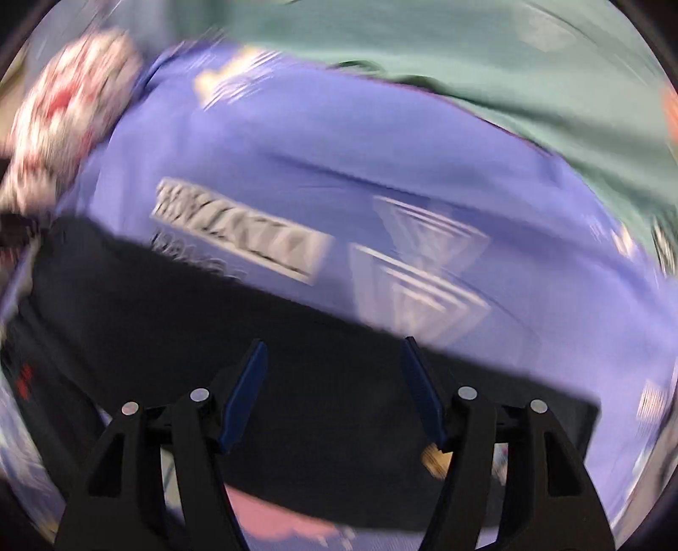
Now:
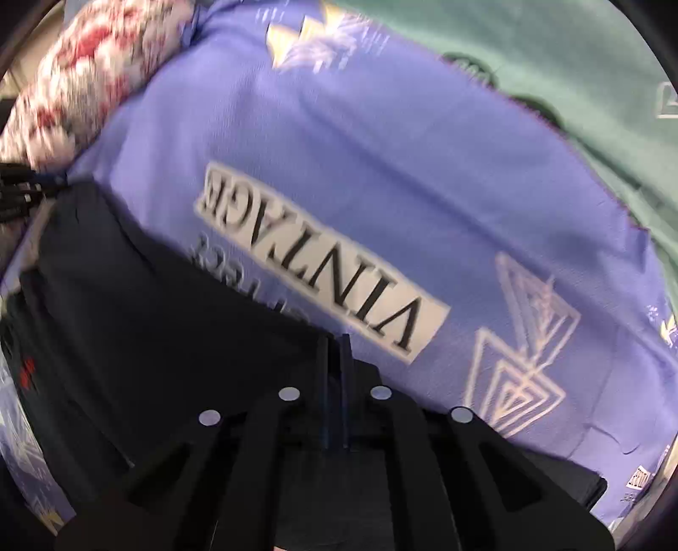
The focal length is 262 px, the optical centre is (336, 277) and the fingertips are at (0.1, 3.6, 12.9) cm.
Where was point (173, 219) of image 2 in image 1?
[138, 223]
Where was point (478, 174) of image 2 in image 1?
[358, 143]
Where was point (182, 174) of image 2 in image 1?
[142, 192]
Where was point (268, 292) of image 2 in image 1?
[201, 254]
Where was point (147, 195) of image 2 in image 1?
[118, 212]
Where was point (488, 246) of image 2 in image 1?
[366, 191]
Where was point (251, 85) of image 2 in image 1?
[187, 120]
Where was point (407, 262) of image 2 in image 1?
[296, 213]
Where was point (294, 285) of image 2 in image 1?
[216, 243]
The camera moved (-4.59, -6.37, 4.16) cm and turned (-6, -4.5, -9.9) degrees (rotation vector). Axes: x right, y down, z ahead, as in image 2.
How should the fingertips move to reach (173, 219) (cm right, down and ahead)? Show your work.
Match in image 1: (138, 223)
Lens distortion: too large to triangulate
Depth ≈ 16.8 cm
Right of the camera ≈ -12.4 cm
Down from the camera ≈ -4.5 cm
Offset = (right, down, depth) - fingertips = (-12.4, -4.5, 16.8) - (0.1, 3.6, 12.9) = (-12.5, -8.1, 3.9) cm
Between the fingers? no
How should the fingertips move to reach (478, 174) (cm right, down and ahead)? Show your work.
Match in image 1: (358, 143)
Lens distortion: too large to triangulate
Depth ≈ 16.4 cm
Right of the camera ≈ 10.7 cm
Down from the camera ≈ -7.8 cm
Offset = (right, down, depth) - fingertips = (10.7, -7.8, 16.4) - (0.1, 3.6, 12.9) = (10.6, -11.4, 3.5) cm
Between the fingers? no
